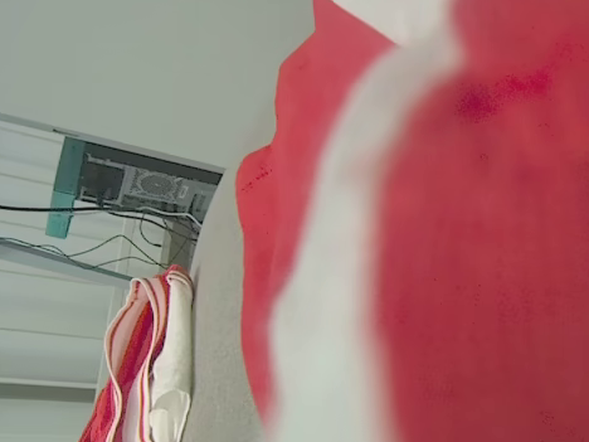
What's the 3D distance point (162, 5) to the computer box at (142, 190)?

Around 0.72 metres

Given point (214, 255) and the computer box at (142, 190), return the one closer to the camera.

Point (214, 255)

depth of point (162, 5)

Around 0.79 metres

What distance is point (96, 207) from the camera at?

Around 1.43 metres

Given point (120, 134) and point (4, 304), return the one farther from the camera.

Point (4, 304)

